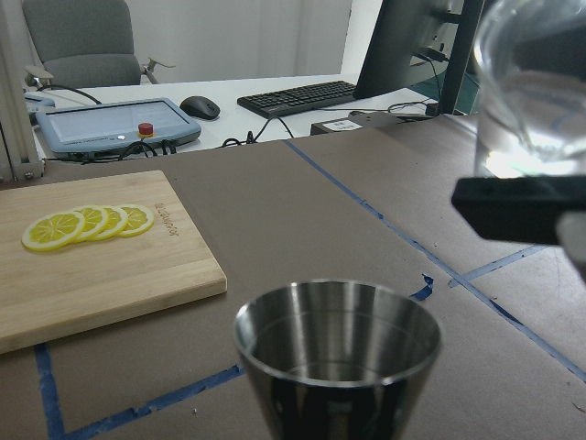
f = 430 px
What's the distance to the cup at pixel (537, 86) from the camera position, in meters? Number only. 0.119
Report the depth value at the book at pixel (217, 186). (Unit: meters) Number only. book not visible
Between point (561, 227) and point (296, 275), how far is it, in meters? Number only. 0.353
